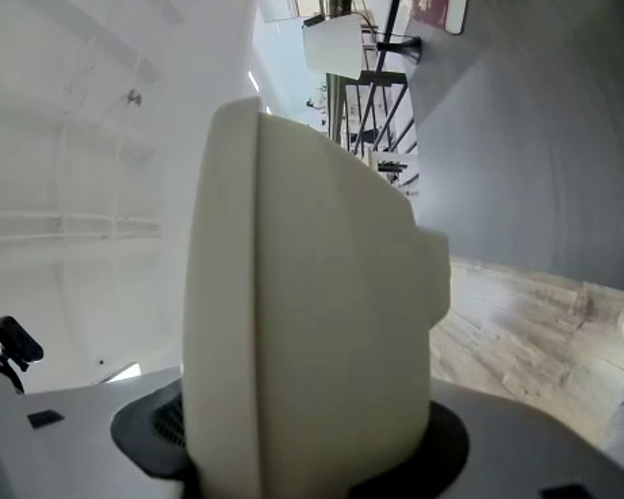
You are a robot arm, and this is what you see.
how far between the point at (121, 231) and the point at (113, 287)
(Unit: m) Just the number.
0.69

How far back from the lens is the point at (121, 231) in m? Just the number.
1.85

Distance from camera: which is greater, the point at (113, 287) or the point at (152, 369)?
point at (152, 369)

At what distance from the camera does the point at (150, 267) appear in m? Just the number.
2.37

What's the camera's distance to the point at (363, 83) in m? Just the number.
2.44

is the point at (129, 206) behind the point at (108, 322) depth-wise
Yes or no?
yes

